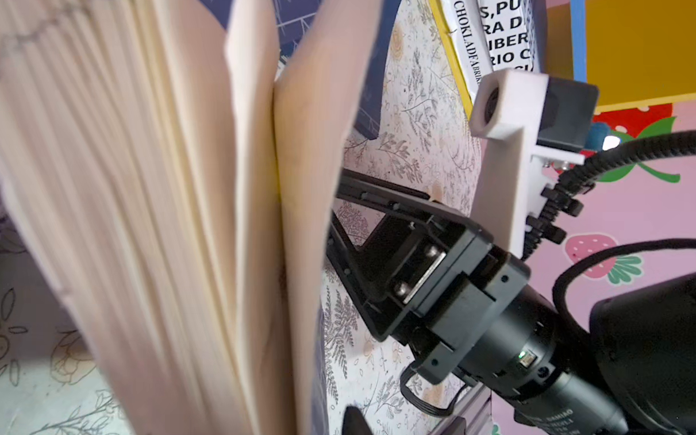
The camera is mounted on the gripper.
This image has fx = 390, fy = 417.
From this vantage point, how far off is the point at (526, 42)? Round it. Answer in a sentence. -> The range from the camera to the point at (526, 42) is 0.47 m.
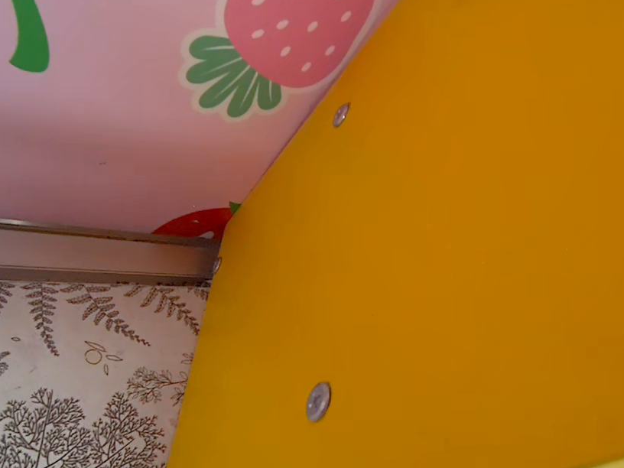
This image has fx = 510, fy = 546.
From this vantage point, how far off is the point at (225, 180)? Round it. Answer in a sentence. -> The range from the camera to the point at (225, 180) is 0.31 m.
